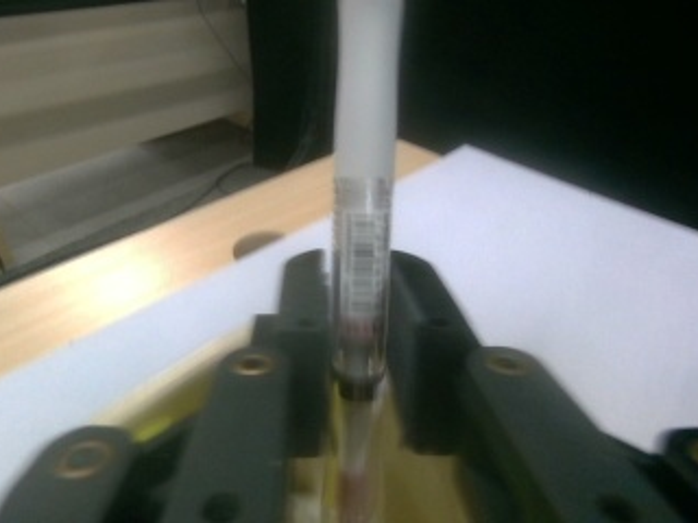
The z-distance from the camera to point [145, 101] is 141.3 cm.
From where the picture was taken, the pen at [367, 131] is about 8.7 cm away.
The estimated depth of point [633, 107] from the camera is 62.7 cm.
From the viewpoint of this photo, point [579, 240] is 36.8 cm away.
